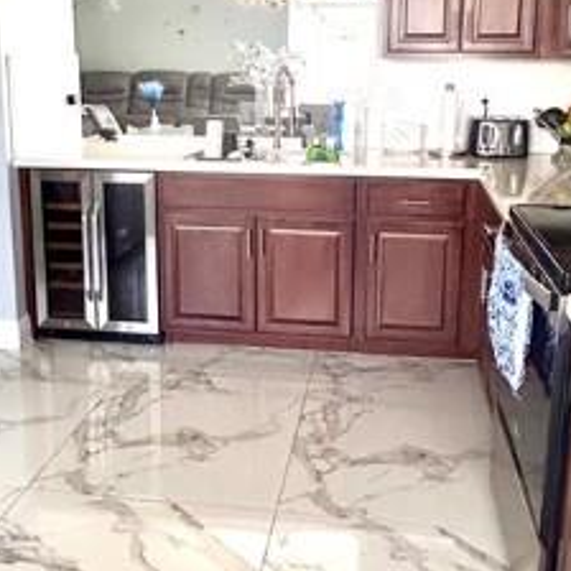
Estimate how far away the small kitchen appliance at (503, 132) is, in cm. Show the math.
Edges: (467, 132), (531, 132)
Actual size ≈ 30.9 cm
Apparent size = 531 - 467 = 64 px
Focal length ≈ 760 px
Distance = focal length × actual size / apparent size = 760 × 30.9 / 64 = 366.9 cm
